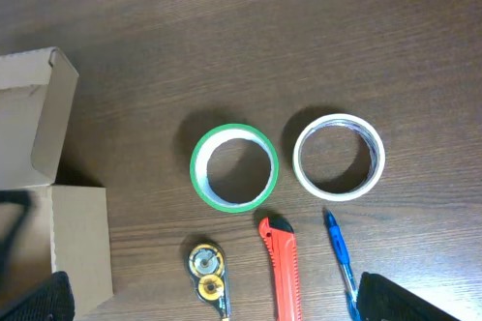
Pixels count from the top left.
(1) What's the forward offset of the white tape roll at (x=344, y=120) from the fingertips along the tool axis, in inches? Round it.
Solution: 10 in
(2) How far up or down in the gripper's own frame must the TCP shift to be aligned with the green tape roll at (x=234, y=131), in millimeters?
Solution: down by 23 mm
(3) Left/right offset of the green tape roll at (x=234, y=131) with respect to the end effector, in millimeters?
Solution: right by 16 mm
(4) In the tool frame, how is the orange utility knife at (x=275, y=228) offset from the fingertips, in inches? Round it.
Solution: right by 2 in, down by 5 in and forward by 8 in
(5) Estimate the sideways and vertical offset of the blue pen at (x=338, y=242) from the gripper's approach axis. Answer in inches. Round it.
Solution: right by 5 in and down by 5 in
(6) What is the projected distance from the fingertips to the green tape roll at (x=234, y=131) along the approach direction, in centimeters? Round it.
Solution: 24 cm
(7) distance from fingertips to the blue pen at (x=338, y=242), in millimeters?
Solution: 274 mm
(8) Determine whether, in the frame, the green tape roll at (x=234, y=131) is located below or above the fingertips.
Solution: above
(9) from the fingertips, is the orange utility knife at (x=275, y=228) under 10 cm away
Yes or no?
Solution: no
